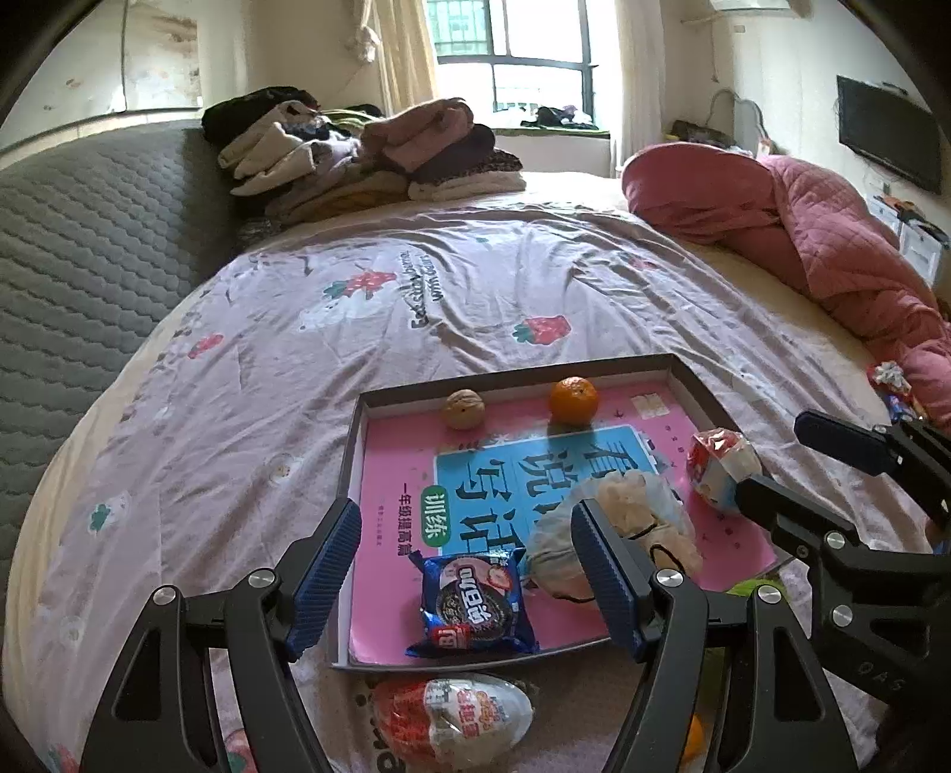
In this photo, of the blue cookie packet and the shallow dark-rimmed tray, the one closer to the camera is the blue cookie packet.
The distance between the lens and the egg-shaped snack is 19 centimeters.
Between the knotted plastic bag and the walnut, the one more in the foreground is the knotted plastic bag.
